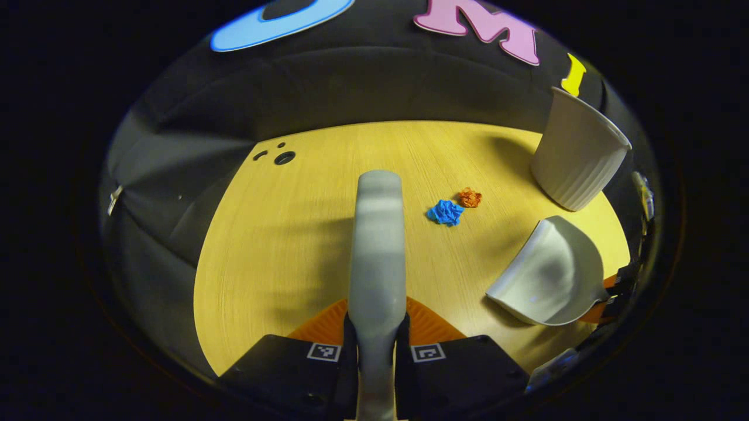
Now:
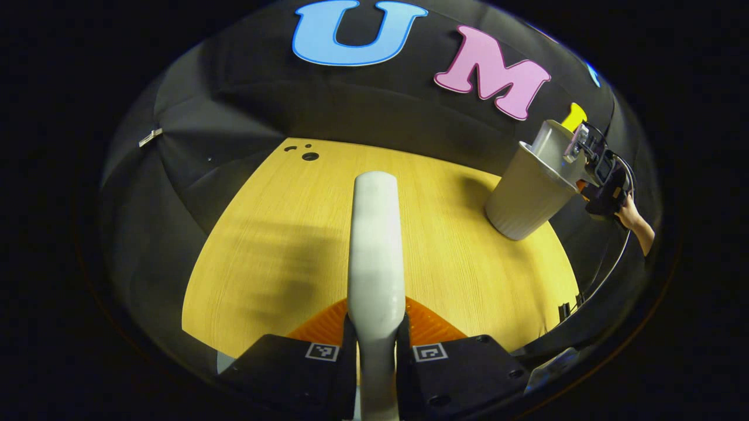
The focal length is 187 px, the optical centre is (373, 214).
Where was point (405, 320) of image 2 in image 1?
on the gripper
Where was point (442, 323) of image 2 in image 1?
on the gripper
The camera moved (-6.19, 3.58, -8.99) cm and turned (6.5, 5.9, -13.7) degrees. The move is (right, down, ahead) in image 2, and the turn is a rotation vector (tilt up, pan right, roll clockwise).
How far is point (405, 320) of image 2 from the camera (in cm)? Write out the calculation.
Match in image 1: it moves with the camera, so can't triangulate
Estimated depth ≈ 10.1 cm
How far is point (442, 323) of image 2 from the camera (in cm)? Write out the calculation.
Match in image 1: it moves with the camera, so can't triangulate
Estimated depth ≈ 9.3 cm
